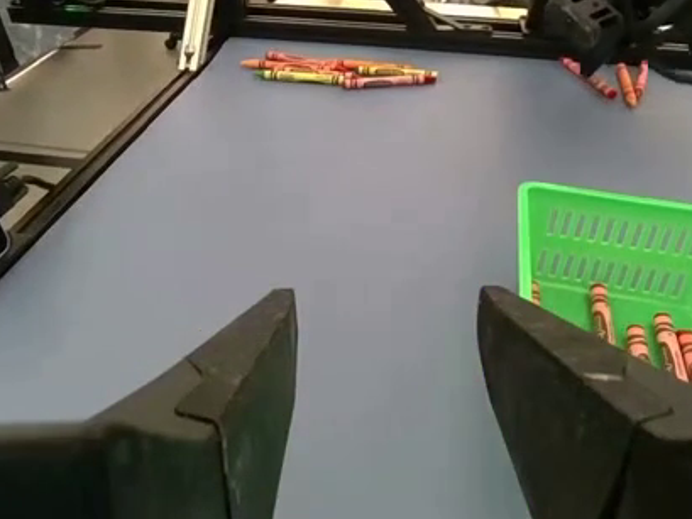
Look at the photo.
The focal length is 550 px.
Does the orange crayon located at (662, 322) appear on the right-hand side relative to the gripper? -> Yes
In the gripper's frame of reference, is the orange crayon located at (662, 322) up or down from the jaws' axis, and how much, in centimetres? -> Move 8.5 centimetres down.
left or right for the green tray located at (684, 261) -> That's right.
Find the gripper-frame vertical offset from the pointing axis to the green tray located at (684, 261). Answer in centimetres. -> Move 6.0 centimetres down.
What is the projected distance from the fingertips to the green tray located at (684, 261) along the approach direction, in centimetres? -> 16.4 centimetres forward.
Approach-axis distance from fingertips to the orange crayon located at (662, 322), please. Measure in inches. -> About 5.7 inches, forward only.
